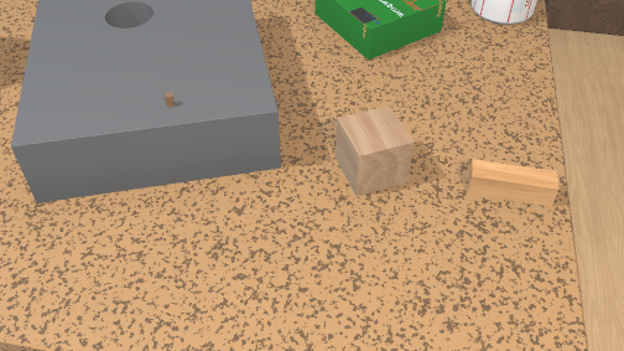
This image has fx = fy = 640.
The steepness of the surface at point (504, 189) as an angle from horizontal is 90 degrees.
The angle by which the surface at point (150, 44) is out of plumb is 90 degrees.
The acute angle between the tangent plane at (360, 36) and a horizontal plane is 90 degrees.
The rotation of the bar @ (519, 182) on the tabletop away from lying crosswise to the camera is 12 degrees.
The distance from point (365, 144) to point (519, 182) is 121 millimetres.
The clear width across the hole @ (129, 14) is 43 millimetres.
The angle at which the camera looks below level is 47 degrees.
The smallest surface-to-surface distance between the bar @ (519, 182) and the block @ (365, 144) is 47 millimetres.
